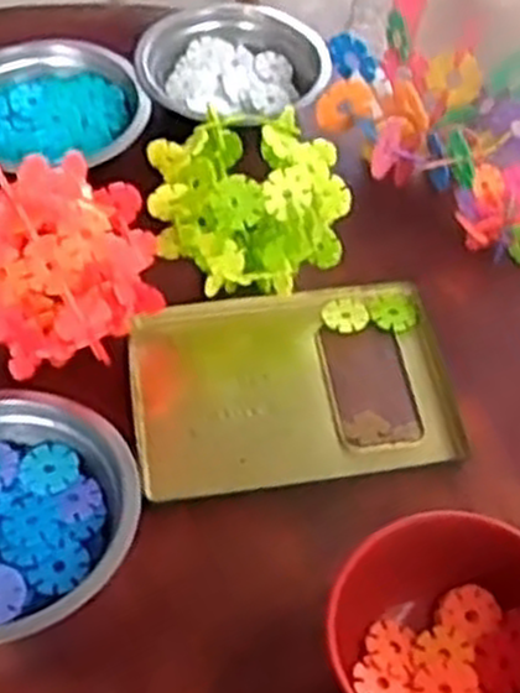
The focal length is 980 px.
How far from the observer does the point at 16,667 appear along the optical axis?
1.658 ft

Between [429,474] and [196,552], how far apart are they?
142 millimetres

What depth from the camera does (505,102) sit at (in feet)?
2.295

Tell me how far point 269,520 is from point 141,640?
0.098 metres

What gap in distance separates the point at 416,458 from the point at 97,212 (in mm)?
234

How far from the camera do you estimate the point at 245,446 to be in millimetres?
596

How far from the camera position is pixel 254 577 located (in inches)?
21.77

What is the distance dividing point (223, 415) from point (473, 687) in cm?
22.1

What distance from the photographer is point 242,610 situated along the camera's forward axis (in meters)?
0.542

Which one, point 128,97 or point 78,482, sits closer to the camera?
point 78,482

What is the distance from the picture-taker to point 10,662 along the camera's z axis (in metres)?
0.506

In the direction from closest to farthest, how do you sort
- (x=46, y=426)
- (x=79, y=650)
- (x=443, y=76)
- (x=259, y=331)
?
(x=79, y=650) < (x=46, y=426) < (x=259, y=331) < (x=443, y=76)

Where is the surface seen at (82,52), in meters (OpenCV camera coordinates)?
(-0.126, -0.212, 0.736)

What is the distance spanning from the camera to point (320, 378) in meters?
0.619

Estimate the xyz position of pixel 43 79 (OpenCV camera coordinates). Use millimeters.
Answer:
(-156, -196, 750)

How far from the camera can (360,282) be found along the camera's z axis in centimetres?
69.4

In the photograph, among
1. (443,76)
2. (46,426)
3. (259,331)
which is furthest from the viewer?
(443,76)

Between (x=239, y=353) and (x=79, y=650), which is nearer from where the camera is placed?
(x=79, y=650)

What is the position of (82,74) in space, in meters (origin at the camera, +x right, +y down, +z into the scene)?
(-0.129, -0.201, 0.753)

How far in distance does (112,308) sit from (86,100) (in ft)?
0.754

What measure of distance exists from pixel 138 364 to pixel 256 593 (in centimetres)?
16.4

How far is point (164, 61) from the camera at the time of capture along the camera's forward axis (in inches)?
30.07

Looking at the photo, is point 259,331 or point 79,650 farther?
point 259,331
